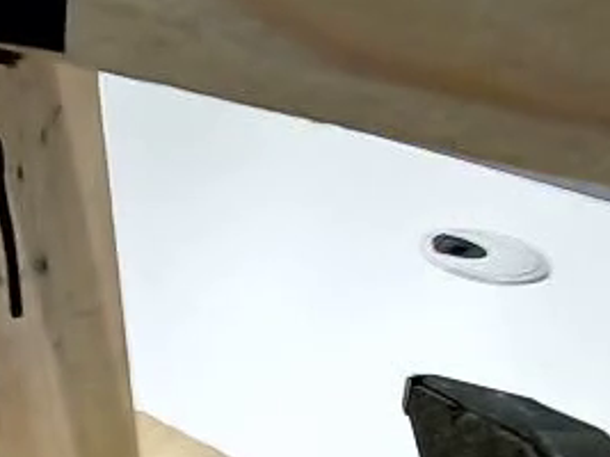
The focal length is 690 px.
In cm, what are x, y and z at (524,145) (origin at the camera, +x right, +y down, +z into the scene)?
(2.1, -0.8, 7.9)

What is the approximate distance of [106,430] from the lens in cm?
13.3

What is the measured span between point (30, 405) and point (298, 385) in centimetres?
13.5

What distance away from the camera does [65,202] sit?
11.5cm

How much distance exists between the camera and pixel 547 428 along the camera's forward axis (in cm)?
7.6

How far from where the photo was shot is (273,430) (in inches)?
8.35

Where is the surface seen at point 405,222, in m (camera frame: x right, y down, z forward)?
(0.051, -0.001, 0.391)

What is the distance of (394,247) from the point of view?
0.358 metres

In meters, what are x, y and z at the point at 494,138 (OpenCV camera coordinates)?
(0.019, -0.009, 0.080)

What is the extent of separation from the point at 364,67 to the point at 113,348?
7.6 centimetres

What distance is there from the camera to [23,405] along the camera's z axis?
0.114 meters

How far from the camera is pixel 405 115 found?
82 mm

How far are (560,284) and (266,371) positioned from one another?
0.524 ft

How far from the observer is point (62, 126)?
11.2 cm

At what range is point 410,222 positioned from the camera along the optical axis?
392 millimetres
